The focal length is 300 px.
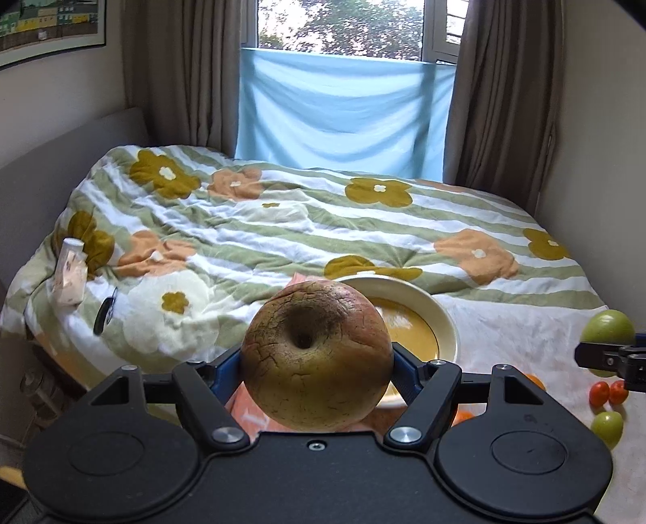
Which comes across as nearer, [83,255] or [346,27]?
[83,255]

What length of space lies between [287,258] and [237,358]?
713 mm

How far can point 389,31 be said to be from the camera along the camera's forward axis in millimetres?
1086

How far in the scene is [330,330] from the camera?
4.58 inches

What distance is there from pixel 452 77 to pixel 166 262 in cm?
153.8

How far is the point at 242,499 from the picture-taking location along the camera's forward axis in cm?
4.3

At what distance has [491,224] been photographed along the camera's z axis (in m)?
1.000

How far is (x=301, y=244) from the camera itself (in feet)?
2.868

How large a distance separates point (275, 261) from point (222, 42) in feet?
3.797

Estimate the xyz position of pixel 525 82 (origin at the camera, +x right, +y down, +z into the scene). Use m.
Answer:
(1.000, -0.954, 0.937)

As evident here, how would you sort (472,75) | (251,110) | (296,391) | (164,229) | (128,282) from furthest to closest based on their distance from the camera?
(251,110)
(472,75)
(164,229)
(128,282)
(296,391)

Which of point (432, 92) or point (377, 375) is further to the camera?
point (432, 92)

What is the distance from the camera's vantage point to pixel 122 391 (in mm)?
79

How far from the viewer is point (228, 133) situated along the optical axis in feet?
4.665

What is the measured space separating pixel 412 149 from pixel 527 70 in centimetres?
80.6

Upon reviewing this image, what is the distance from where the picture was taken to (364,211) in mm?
1015

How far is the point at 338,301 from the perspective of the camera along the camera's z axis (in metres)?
0.123

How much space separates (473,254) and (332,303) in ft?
2.848

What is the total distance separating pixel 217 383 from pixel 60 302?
2.682ft

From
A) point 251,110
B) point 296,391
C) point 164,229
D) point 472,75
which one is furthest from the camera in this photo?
point 251,110

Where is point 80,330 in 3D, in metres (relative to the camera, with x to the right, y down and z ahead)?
(-0.593, 0.126, 0.577)

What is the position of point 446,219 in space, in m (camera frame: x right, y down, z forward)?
(0.468, -0.222, 1.000)

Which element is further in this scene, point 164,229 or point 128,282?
point 164,229
